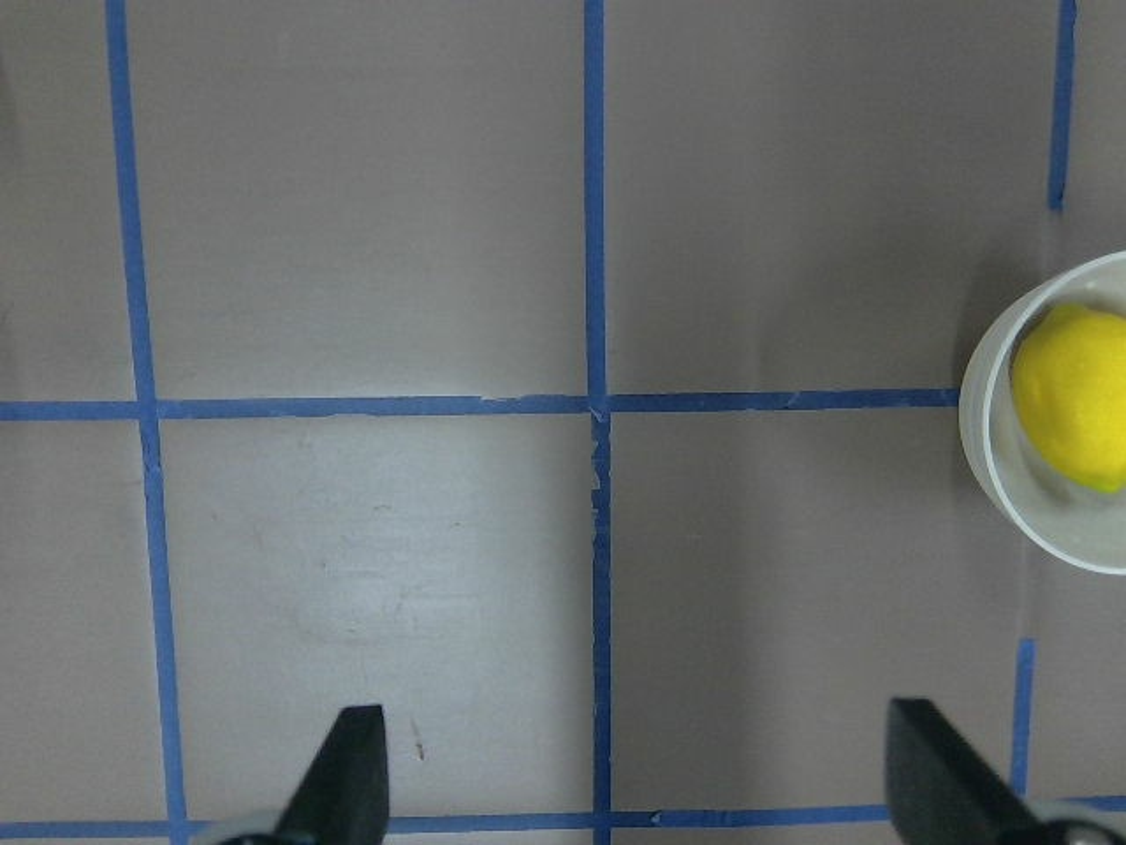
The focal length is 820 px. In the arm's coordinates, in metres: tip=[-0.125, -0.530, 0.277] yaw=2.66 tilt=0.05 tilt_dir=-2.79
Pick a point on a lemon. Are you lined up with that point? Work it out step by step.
Lemon: pixel (1068, 365)
Going straight down, the gripper lands at: (578, 491)
Gap right in the image ≈ 0.235 m
Gap up in the image ≈ 0.062 m
Image right, in the arm's axes = (cos(yaw), sin(yaw)) = (cos(2.66), sin(2.66)) = (-0.886, 0.463)
Image up, in the arm's axes = (-sin(yaw), cos(yaw)) = (-0.463, -0.886)
Move = gap right * image right + gap up * image up = 0.235 * (-0.886, 0.463) + 0.062 * (-0.463, -0.886) = (-0.237, 0.054) m
Goal = tip + move = (-0.125, -0.530) + (-0.237, 0.054) = (-0.362, -0.476) m
Length of the move = sqrt((-0.237)^2 + 0.054^2) = 0.243 m
Lined up (within 0.02 m)? 0.243 >= 0.02, so no
